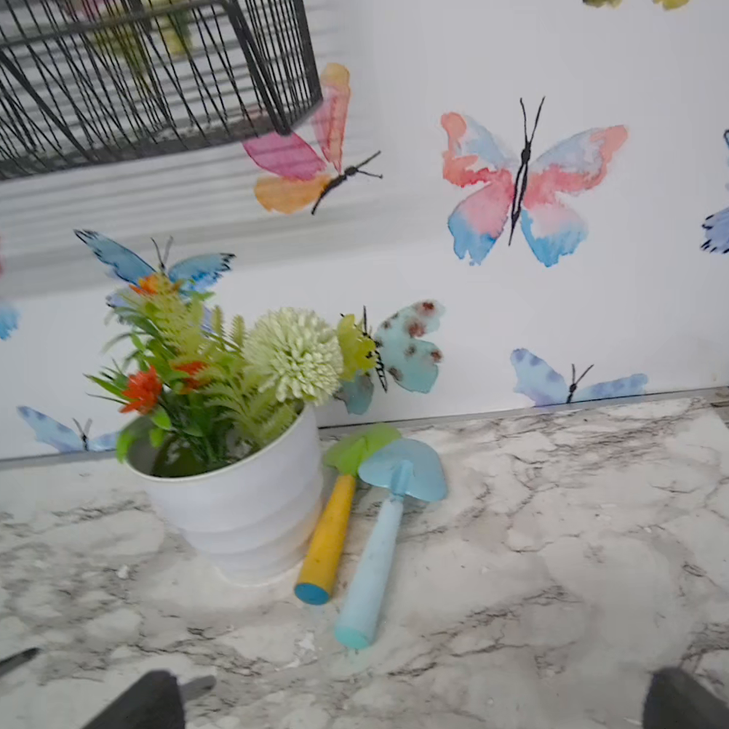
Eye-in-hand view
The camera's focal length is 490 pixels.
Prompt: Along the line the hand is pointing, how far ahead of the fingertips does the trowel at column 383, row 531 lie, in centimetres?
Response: 21.7 cm.

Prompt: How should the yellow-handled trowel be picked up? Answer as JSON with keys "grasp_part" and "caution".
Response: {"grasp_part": "yellow handle", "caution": "avoid bumping the flowerpot and the blue trowel beside it"}

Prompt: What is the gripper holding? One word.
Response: Nothing

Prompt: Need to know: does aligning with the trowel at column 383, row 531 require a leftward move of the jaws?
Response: Yes.

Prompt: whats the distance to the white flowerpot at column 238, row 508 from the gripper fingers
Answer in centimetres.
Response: 23.4 cm.

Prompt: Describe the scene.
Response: A marbled grey and white surface holds a white pot of green foliage with orange and pale flowers, next to two small toy-like garden trowels. Behind it is a white wall covered in colourful watercolour butterflies. A dark wire basket is at the upper left.

